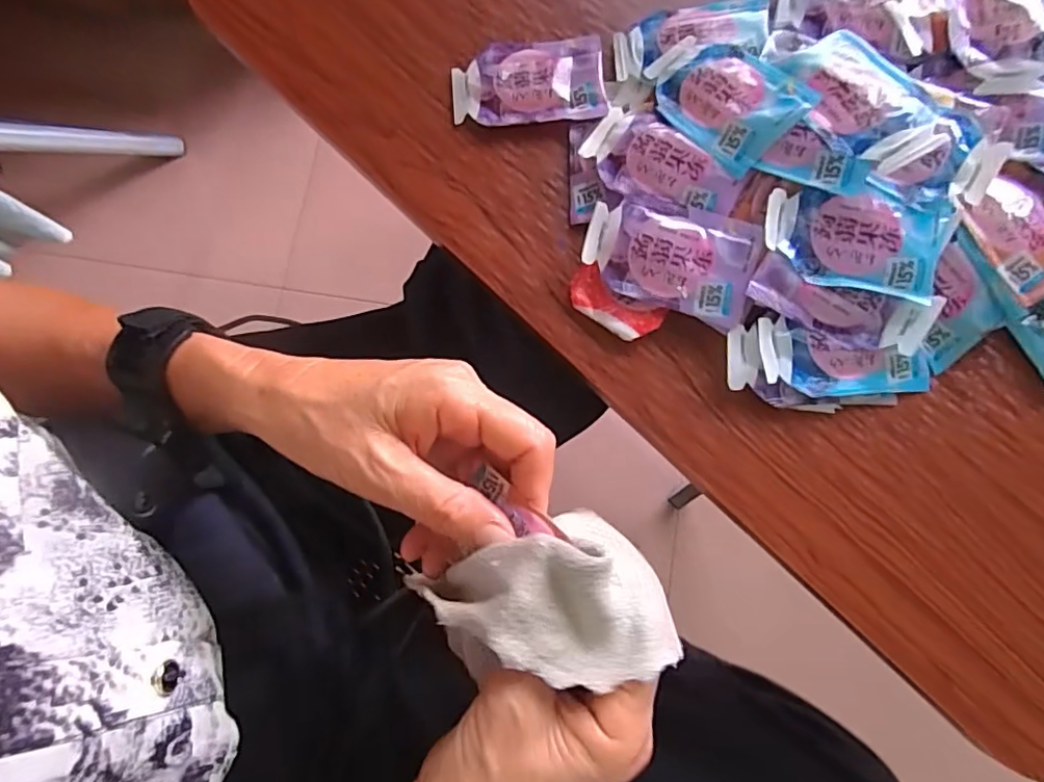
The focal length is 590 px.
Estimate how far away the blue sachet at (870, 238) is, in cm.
26.3
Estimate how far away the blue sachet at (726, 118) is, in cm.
28.2
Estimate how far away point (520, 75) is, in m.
0.302
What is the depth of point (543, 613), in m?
0.200
